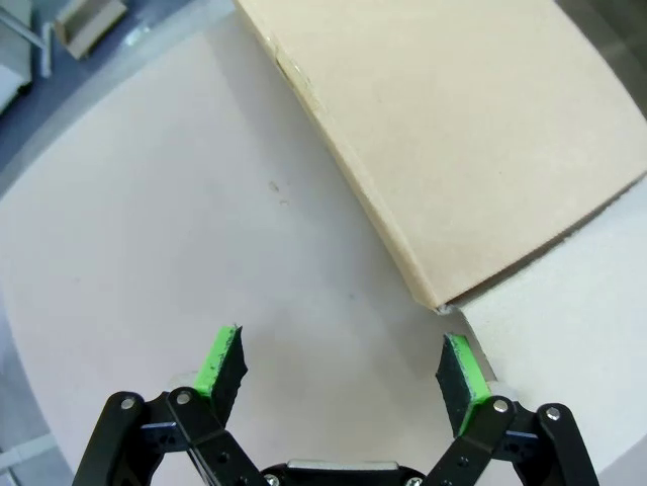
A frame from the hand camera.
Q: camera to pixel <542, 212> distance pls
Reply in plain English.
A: The camera's distance to pixel <542, 212> comes out to 12.1 cm.
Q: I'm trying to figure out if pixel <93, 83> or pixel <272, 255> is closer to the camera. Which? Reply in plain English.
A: Of the two, pixel <93, 83> and pixel <272, 255>, the one nearest the camera is pixel <272, 255>.
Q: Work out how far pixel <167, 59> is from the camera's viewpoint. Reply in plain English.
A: The camera sees pixel <167, 59> at a depth of 27.7 cm.
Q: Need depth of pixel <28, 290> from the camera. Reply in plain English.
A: Pixel <28, 290> has a depth from the camera of 27.8 cm.
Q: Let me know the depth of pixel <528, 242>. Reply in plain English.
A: From the lens, pixel <528, 242> is about 12.1 cm away.
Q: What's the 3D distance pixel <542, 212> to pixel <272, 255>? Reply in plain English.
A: The 3D distance between pixel <542, 212> and pixel <272, 255> comes to 17.2 cm.
